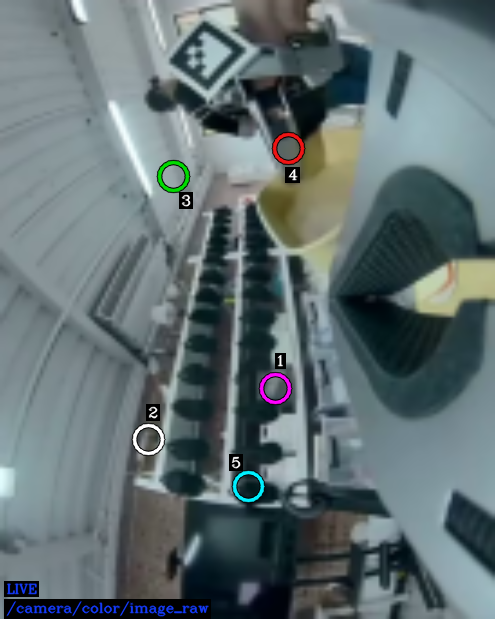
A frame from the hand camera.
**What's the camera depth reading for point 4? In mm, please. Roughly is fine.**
185

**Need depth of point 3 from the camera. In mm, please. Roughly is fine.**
3402

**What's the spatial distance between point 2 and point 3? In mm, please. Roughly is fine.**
4221

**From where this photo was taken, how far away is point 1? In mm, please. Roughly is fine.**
1245

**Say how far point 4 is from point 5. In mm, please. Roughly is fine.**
1318

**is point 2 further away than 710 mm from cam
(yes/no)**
yes

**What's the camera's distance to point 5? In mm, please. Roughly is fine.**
898

